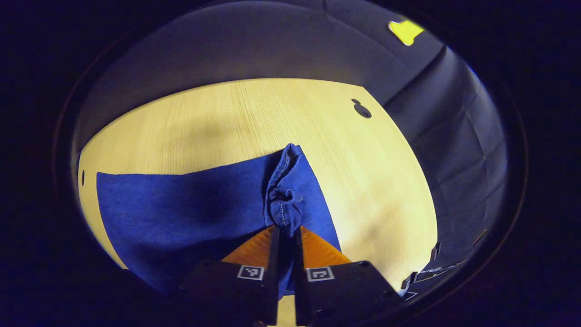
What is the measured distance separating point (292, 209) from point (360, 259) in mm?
147

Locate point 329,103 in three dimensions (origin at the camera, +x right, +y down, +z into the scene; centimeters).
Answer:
(7.7, -14.1, 25.5)

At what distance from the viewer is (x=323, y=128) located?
22.3 centimetres

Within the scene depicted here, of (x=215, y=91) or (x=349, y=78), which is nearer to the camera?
(x=215, y=91)

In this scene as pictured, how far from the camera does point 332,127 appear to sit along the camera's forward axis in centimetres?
23.0

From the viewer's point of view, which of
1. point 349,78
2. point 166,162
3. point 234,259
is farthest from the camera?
point 349,78

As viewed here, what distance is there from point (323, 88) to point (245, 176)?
0.889ft

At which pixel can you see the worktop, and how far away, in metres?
[254,113], 0.195 metres

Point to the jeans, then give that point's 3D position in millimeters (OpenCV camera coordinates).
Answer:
(190, 213), at (-100, 53, 113)

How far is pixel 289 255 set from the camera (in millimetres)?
114

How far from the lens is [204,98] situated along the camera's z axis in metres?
0.184

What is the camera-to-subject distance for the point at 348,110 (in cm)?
26.5

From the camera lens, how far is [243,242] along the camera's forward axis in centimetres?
11.8

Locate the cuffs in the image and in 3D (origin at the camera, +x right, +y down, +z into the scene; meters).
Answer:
[285,204], at (-0.005, 0.043, 0.142)

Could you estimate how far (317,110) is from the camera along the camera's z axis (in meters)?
0.236

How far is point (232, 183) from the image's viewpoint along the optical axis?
140 mm

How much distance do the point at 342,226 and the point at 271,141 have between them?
0.159 m

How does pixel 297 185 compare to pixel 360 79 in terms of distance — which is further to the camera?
pixel 360 79

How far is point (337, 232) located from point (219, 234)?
139 millimetres

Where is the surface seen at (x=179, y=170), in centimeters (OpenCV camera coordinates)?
(-13.3, 0.5, 13.7)
